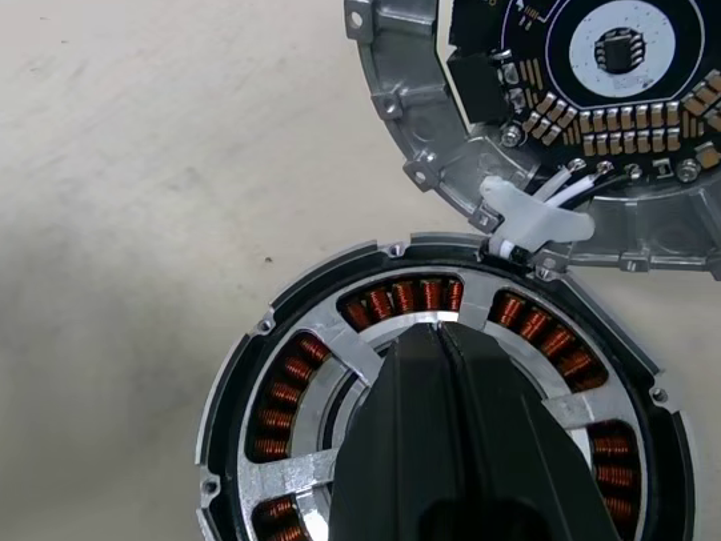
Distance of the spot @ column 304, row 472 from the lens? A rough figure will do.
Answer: 104mm.
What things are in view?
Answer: A round motor part with wire coils, a metal casing holding a circuit board, some short wires with white material on them, and black gripper fingers, over a pale surface.
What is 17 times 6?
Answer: It's 102.
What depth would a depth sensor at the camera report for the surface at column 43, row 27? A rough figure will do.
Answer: 221mm.
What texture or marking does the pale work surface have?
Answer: It is mostly smooth, with faint mottling and a few small dark specks.
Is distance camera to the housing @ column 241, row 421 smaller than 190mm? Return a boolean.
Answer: True
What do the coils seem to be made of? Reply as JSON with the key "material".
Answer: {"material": "copper"}
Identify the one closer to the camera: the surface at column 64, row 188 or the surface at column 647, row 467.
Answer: The surface at column 647, row 467.
